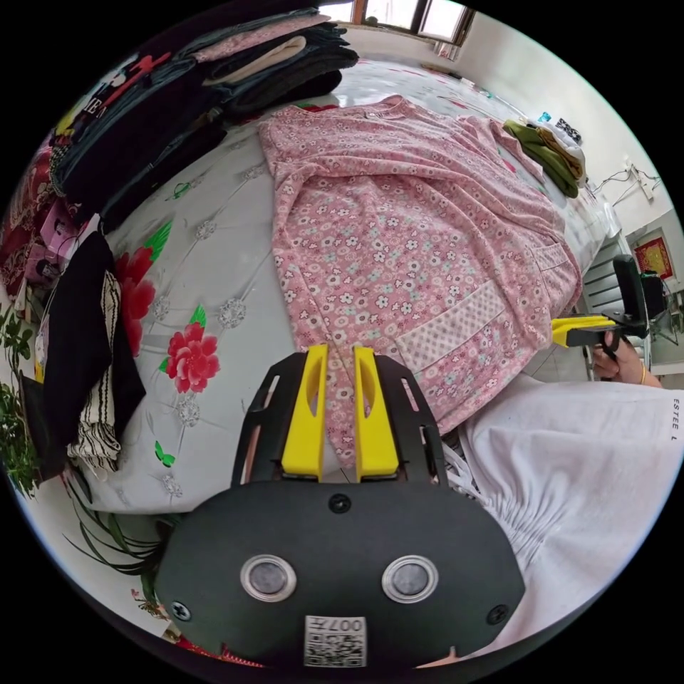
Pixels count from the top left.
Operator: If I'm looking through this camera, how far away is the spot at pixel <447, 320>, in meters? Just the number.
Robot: 0.216
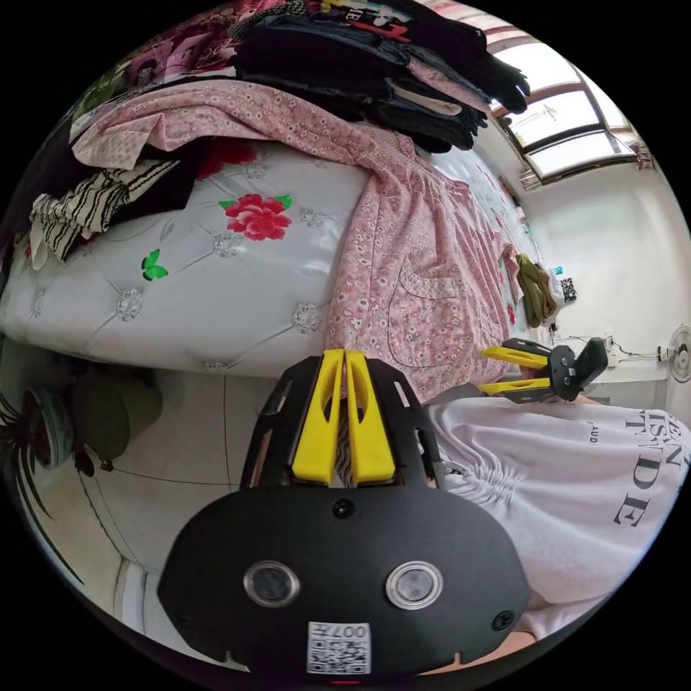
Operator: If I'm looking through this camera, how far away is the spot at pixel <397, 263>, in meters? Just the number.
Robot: 0.310
